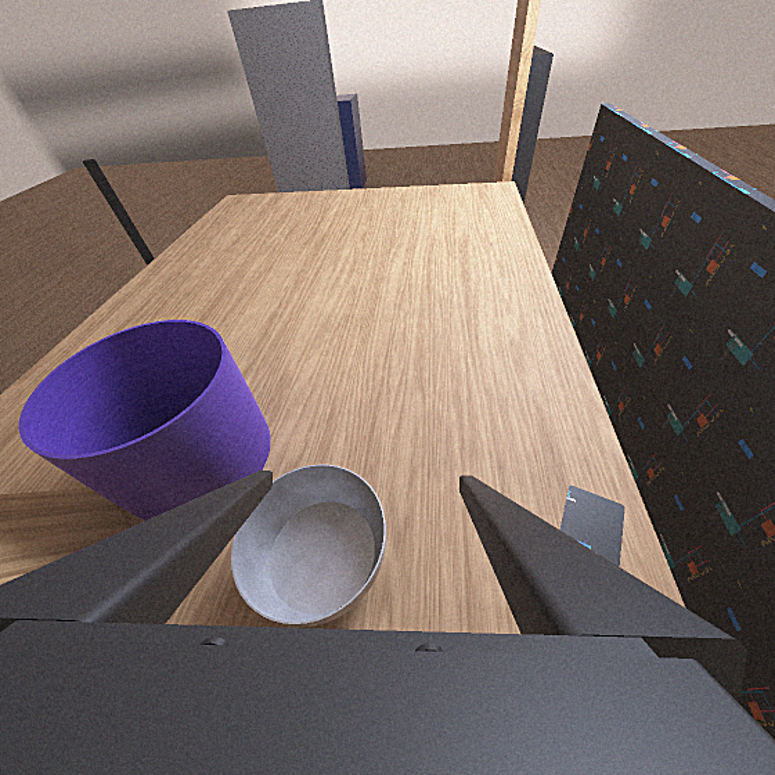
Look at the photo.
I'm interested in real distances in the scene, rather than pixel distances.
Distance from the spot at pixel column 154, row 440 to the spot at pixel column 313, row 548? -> 17.9 cm
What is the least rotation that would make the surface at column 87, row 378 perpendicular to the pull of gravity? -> 90°
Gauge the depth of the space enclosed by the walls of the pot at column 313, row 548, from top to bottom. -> 5.4 cm
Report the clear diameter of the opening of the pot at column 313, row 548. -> 13.3 cm
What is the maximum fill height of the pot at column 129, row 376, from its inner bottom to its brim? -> 14.4 cm
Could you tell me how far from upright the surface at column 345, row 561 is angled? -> 90°
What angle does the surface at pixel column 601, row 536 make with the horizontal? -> 0°
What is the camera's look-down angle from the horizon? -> 47°
